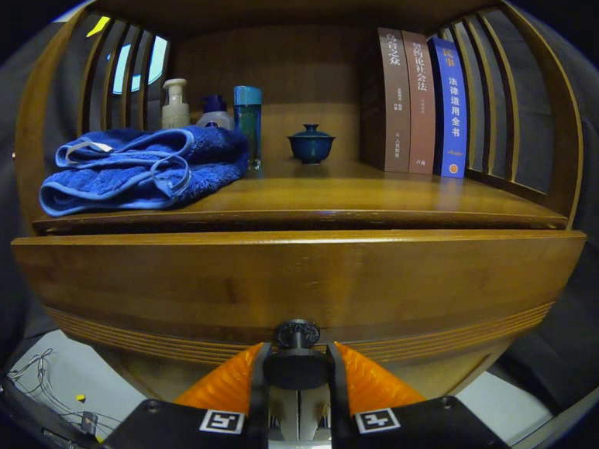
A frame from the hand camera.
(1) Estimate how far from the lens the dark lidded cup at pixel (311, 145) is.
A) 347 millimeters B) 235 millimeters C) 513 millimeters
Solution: A
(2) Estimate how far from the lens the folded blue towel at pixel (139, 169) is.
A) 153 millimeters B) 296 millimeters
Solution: A
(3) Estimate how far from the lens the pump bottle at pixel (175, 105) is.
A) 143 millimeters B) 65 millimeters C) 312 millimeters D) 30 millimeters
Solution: C
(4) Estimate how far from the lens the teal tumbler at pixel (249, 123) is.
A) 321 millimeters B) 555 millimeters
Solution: A
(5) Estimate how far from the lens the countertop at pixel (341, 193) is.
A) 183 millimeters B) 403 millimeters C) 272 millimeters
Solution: A
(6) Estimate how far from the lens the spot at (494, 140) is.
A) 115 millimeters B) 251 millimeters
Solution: B
